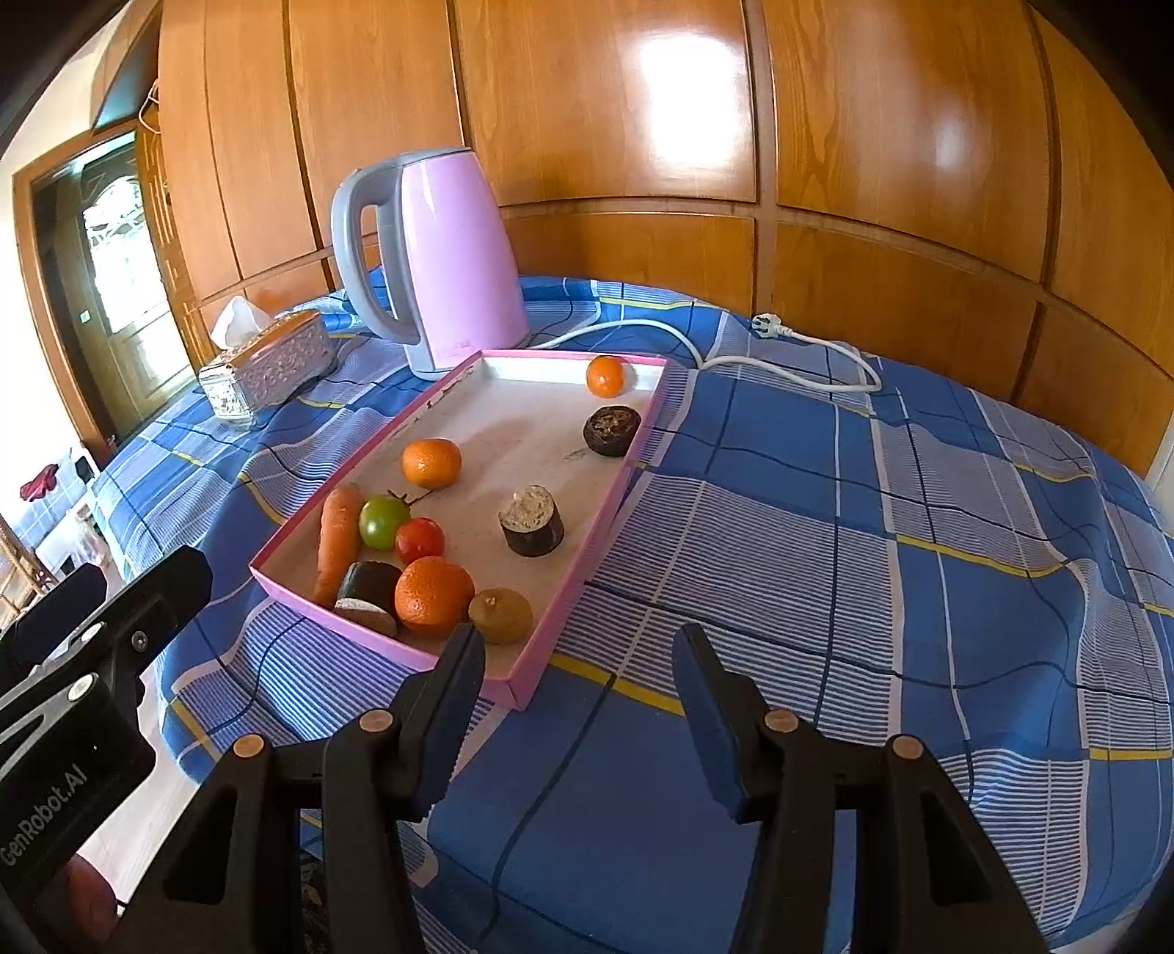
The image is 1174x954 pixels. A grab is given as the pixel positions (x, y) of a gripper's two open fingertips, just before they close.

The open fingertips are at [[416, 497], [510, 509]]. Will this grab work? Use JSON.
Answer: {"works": false, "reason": "slips"}

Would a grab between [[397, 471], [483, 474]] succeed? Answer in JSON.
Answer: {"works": true}

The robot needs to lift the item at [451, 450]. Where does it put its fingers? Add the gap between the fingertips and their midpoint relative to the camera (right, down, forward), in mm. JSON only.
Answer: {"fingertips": [[396, 484], [475, 472]], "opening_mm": 58, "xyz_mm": [-96, -22, 297]}

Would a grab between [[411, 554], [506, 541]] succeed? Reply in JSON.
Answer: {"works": false, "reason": "finger_hits_object"}

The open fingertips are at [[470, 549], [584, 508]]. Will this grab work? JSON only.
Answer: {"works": true}

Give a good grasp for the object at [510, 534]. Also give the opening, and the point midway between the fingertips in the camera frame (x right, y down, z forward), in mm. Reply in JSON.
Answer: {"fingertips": [[484, 542], [582, 527]], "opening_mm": 56, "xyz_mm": [-24, 14, 252]}

